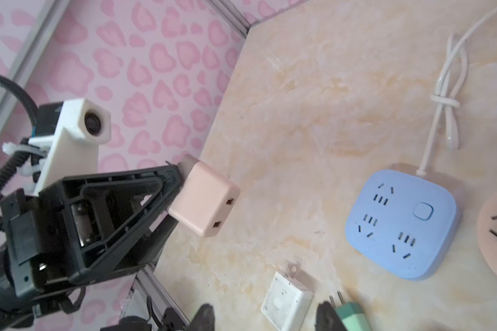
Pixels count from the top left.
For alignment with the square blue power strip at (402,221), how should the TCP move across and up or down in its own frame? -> 150 mm to the right, 76 mm down
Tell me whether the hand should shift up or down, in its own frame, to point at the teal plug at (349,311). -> Down
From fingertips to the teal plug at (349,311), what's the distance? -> About 227 mm
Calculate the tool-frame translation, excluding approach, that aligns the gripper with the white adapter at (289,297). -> 37 mm to the right, 196 mm down
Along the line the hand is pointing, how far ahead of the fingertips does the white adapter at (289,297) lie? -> About 165 mm
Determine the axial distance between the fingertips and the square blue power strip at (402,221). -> About 155 mm
